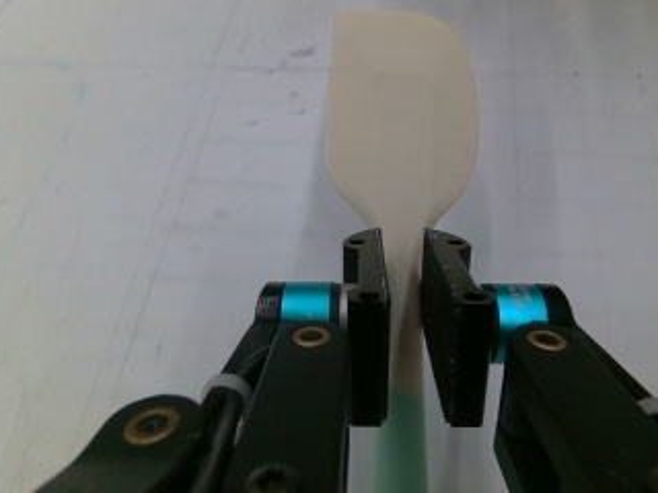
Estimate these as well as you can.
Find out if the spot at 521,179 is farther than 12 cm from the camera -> Yes
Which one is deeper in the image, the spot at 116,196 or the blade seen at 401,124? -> The spot at 116,196 is deeper.
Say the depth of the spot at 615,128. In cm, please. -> Around 15.6 cm.
